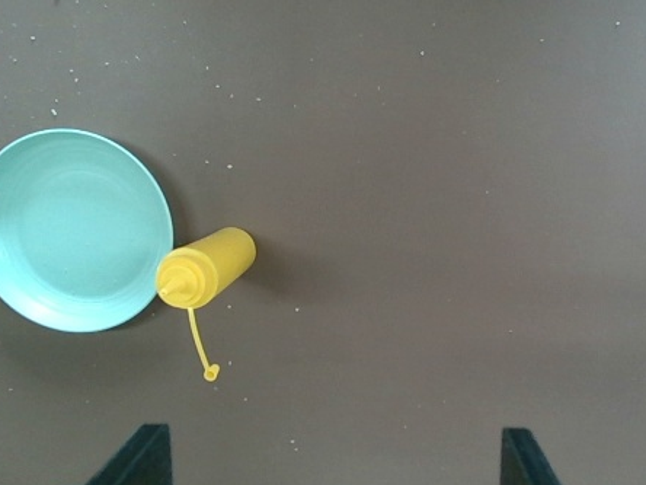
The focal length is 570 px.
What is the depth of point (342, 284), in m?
0.568
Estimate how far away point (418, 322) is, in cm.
57.4
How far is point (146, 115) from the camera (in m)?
0.545
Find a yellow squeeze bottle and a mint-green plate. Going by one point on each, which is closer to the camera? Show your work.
Yellow squeeze bottle: pixel (202, 268), depth ~ 42.5 cm
Mint-green plate: pixel (70, 219), depth ~ 55.7 cm
Depths: 42.5 < 55.7
Closer to the camera: yellow squeeze bottle
